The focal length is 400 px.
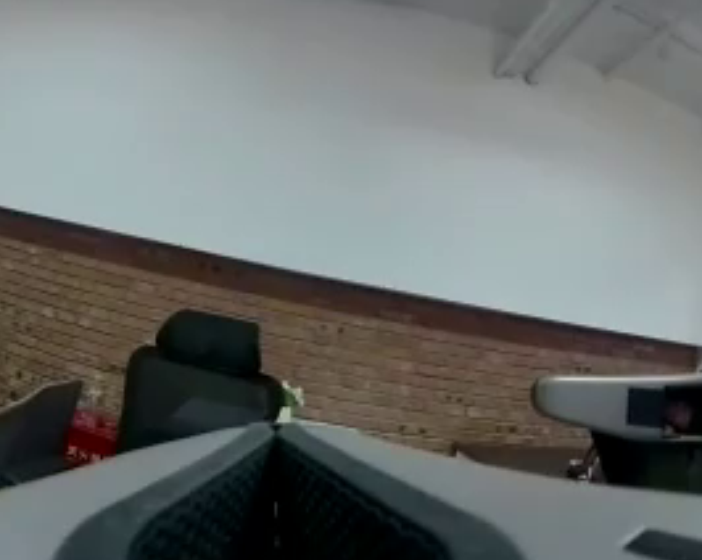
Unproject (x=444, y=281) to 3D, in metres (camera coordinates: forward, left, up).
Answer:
(1.908, -0.440, -0.009)

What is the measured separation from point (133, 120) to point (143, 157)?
217mm

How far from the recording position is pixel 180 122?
66.83 inches

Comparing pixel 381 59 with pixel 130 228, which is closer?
pixel 130 228

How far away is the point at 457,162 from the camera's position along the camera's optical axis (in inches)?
78.18

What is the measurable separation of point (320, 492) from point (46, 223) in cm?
217.5

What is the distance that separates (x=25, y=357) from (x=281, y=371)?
1.276 metres

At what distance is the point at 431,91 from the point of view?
6.566 ft

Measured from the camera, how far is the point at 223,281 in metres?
1.806

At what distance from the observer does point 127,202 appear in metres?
1.613

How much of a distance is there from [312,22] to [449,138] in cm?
96.7

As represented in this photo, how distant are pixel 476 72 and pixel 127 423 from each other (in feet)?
7.713

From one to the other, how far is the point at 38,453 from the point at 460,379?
1.840 m

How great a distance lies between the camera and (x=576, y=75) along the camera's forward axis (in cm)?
225.1

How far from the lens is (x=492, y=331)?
2074 millimetres

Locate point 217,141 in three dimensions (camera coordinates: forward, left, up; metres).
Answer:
(1.729, 0.614, 0.653)

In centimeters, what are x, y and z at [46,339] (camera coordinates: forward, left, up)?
(158.5, 144.7, -33.0)

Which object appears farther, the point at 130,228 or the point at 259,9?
the point at 259,9

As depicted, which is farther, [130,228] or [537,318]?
[537,318]

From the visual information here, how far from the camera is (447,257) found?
1.922 meters

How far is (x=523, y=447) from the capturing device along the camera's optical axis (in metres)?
2.031
